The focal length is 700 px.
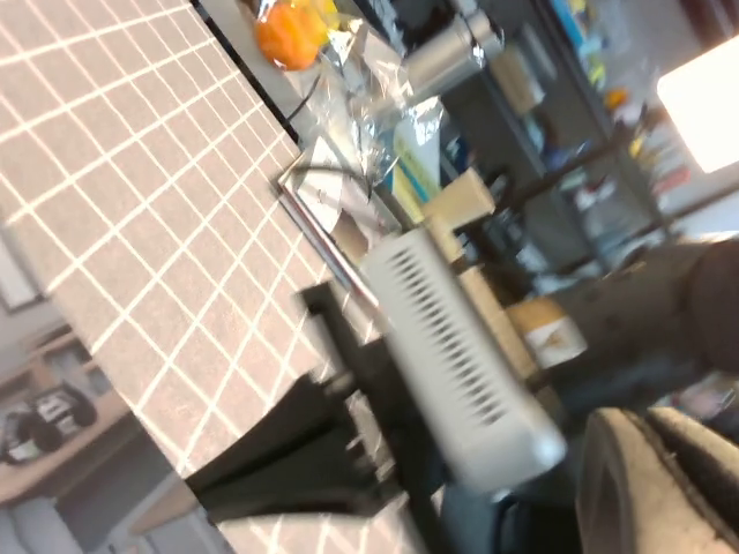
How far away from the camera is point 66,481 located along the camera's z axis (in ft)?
1.202

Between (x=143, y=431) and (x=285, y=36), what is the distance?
620 mm

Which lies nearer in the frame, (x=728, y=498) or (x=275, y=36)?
(x=728, y=498)

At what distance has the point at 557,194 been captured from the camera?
298.0 cm

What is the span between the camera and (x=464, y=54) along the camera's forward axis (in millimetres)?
985

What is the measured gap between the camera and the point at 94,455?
1.278ft

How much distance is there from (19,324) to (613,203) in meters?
2.863

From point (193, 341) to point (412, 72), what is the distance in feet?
2.110

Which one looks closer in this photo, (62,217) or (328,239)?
(62,217)

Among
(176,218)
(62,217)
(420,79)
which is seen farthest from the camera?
(420,79)

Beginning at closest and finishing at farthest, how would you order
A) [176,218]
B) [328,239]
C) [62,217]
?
[62,217], [176,218], [328,239]

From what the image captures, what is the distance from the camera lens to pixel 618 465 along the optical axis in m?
0.092

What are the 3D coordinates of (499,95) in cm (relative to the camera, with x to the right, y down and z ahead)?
(55.1, -78.6, 287.2)

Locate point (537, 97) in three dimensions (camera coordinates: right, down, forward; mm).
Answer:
(700, -769, 2849)

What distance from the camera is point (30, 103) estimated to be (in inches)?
20.13

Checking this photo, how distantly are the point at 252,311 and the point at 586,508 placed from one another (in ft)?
1.697

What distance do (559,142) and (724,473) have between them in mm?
3010

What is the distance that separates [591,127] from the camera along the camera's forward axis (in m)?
2.883

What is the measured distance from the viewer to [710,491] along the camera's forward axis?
89 millimetres

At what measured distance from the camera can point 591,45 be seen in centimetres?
293.6

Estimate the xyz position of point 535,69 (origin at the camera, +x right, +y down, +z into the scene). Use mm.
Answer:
(685, -874, 2826)

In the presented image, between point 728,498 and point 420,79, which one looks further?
point 420,79

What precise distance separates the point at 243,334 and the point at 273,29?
482 mm
